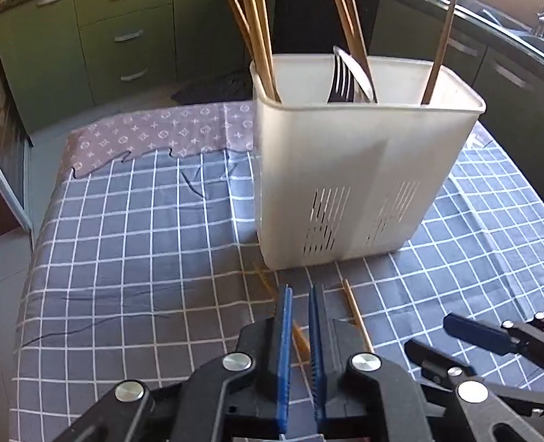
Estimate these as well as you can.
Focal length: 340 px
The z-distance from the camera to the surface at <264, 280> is 0.275m.
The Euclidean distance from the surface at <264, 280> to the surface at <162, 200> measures 0.133m.
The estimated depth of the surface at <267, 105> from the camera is 0.160m.
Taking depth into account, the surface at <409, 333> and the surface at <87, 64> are 1.710m apart.
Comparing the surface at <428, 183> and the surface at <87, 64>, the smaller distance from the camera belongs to the surface at <428, 183>.
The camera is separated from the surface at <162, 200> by 0.327m.
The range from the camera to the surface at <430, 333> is 0.248m.
